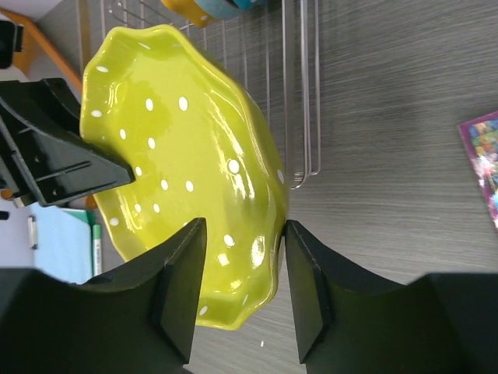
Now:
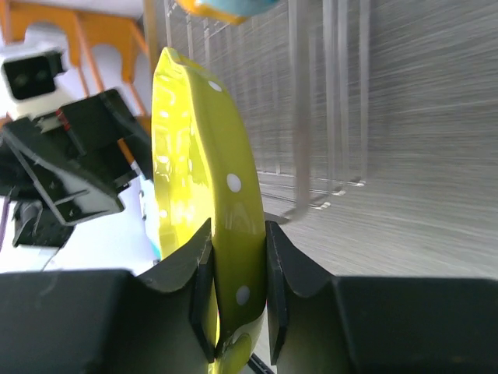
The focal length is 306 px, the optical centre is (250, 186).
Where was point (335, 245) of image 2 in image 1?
hidden
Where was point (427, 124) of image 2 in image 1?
[367, 122]
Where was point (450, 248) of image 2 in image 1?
[389, 220]
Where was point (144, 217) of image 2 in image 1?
[34, 247]
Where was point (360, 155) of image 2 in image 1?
[310, 151]
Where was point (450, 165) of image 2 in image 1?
[386, 154]
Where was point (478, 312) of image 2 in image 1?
on the gripper
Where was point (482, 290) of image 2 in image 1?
on the gripper
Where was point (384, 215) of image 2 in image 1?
[332, 201]
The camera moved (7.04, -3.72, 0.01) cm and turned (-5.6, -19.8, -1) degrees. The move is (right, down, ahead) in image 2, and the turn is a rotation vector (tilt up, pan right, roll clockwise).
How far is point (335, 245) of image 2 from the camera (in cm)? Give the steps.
Same point in image 1: hidden, so can't triangulate
Depth ~ 32.6 cm
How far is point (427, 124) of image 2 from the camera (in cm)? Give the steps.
Same point in image 1: (367, 122)
Lens distortion: small
With the camera's turn undone = (367, 122) rotated by (5.6, 19.8, 1) degrees = (522, 74)
Disparity in x = 522 - 427 = 95 px
Pixels from centre = 522 - 250 = 272 px
Depth = (focal length * move right - pixels from centre * move ahead) / disparity = (306 * 7.04 - 272 * 0.01) / 95 = (2154.24 - 2.72) / 95 = 2151.52 / 95 = 22.6 cm
